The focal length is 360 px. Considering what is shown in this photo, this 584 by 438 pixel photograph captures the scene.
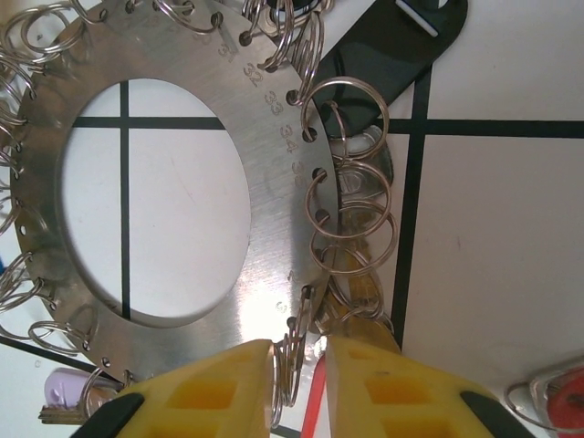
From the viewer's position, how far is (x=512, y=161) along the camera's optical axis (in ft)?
0.289

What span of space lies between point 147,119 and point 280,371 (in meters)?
0.096

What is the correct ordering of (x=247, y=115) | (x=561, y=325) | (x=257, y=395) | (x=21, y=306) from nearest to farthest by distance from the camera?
1. (x=257, y=395)
2. (x=561, y=325)
3. (x=247, y=115)
4. (x=21, y=306)

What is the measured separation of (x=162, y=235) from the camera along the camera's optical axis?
12.8cm

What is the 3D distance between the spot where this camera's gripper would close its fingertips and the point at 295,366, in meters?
0.022

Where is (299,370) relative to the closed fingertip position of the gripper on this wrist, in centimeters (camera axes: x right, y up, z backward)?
(0.0, -1.2, -1.9)

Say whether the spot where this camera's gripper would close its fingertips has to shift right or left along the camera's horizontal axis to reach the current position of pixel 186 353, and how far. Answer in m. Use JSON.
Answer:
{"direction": "left", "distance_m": 0.040}

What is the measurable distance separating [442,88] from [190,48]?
3.07 inches

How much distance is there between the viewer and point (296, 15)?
0.102 m

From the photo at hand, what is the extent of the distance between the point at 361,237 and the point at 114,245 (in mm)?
94

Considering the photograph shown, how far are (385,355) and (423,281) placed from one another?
3.0 cm

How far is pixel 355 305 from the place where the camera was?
0.345 feet

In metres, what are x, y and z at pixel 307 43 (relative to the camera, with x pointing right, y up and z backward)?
(0.004, 0.051, -0.102)

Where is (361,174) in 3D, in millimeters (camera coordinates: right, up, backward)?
(20, 13, -101)

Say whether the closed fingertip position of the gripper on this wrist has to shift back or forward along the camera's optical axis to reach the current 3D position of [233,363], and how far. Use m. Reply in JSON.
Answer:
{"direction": "back", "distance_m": 0.018}

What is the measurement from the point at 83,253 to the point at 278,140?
94 mm

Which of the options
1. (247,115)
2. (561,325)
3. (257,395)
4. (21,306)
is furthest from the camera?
(21,306)

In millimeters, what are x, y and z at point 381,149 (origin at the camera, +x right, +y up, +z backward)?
(25, 20, -98)

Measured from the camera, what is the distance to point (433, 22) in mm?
89

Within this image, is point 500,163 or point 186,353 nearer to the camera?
point 500,163

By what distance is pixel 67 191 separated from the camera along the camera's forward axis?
0.142 m

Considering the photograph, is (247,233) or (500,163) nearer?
(500,163)

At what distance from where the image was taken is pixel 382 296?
103mm

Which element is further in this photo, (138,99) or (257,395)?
(138,99)

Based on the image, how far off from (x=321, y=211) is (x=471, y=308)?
48 mm

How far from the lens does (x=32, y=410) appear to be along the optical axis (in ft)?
0.545

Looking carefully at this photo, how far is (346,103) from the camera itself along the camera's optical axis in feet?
0.326
